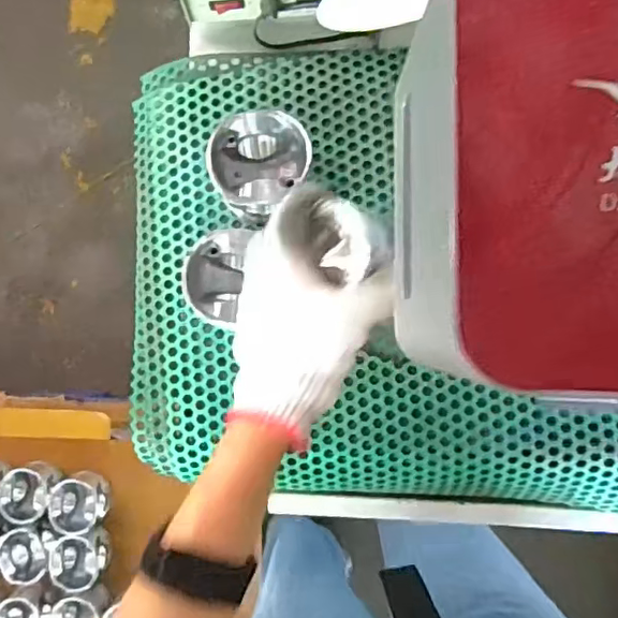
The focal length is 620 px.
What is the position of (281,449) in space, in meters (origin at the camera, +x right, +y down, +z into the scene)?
(-0.017, 0.076, 0.348)

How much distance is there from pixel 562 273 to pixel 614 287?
0.012 metres

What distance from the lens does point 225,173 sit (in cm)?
50.5

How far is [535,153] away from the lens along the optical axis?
14.7cm

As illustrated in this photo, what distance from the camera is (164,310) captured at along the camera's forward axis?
1.753ft

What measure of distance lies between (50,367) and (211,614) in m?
1.095

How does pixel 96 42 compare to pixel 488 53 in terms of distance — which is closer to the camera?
pixel 488 53

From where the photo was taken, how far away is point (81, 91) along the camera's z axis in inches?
52.82

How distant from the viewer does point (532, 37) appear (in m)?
0.147

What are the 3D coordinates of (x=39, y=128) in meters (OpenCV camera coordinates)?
(-0.600, -0.402, 1.297)

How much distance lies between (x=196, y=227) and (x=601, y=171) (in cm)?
42.3

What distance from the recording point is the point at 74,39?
131.6cm

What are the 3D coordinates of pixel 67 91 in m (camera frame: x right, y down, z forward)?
(-0.550, -0.493, 1.329)

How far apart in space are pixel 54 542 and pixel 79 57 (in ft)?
3.330

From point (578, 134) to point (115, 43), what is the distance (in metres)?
1.445

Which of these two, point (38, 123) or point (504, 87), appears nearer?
point (504, 87)

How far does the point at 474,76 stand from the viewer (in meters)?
0.145

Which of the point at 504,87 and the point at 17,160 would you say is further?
the point at 17,160

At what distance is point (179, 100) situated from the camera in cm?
53.7

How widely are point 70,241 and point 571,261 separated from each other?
1285 millimetres

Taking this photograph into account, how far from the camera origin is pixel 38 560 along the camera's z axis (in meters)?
0.909
